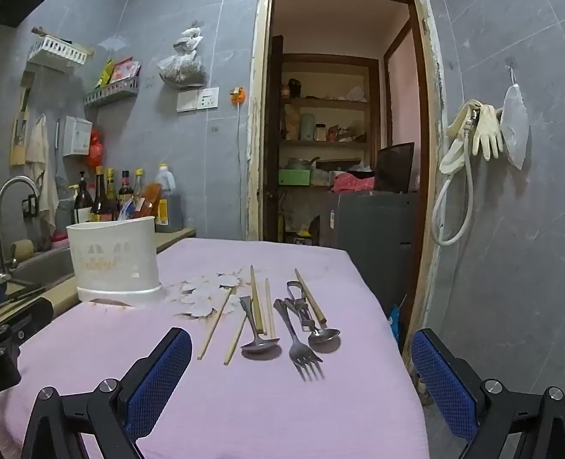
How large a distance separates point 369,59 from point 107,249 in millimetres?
2412

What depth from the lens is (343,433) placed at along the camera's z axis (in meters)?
0.15

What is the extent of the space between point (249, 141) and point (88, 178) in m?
0.71

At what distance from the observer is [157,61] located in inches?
34.37

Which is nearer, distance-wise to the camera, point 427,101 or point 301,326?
point 301,326

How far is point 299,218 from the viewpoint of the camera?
2.29 m

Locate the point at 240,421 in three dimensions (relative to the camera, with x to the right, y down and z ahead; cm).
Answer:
(-3.5, 14.6, 16.1)

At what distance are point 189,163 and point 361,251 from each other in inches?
36.78

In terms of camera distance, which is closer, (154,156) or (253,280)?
(253,280)

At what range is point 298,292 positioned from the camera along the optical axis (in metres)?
0.41

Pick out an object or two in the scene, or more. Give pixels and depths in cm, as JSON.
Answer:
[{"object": "fork", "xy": [302, 349], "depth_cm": 25.9}, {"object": "open doorway", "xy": [340, 141], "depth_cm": 211.0}]

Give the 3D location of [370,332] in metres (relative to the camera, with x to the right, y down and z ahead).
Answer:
(0.105, 0.122, 0.284)

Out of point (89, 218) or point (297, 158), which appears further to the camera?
point (297, 158)

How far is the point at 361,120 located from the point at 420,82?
125.6 centimetres

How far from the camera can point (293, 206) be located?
89.79 inches

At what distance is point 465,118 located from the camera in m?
0.70

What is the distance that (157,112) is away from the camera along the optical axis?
91.4 centimetres

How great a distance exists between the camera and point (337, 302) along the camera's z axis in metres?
0.37
